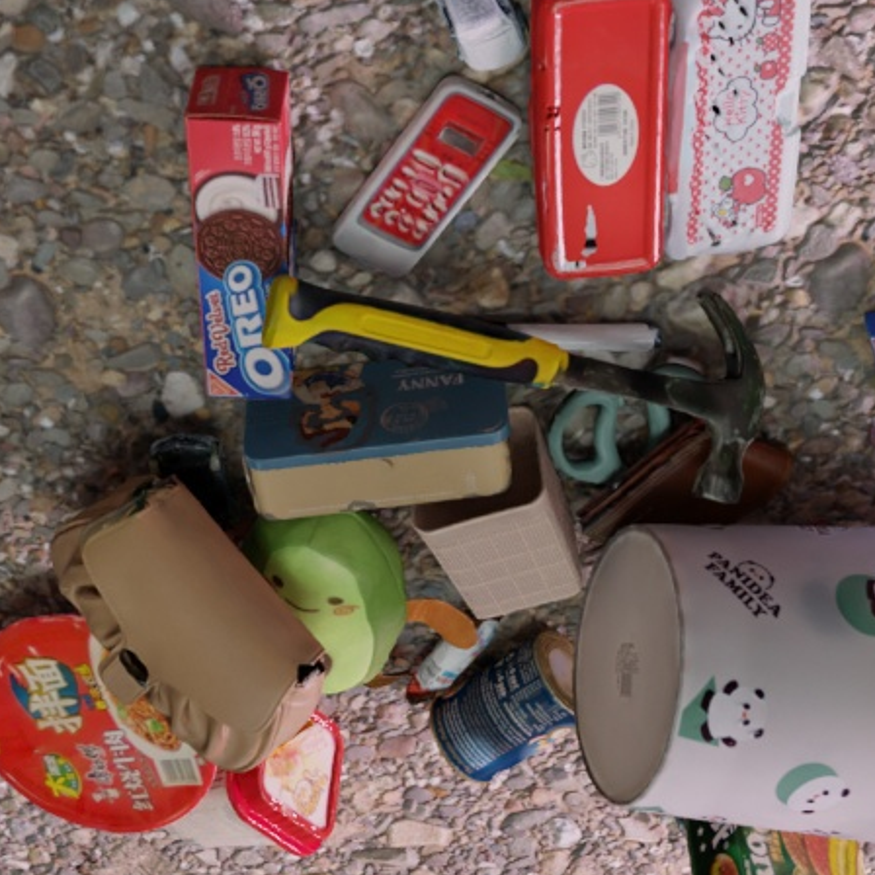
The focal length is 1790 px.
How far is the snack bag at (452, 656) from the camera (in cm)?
133.1
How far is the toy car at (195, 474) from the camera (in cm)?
120.5
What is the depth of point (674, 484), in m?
1.187
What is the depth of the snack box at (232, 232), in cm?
105.7
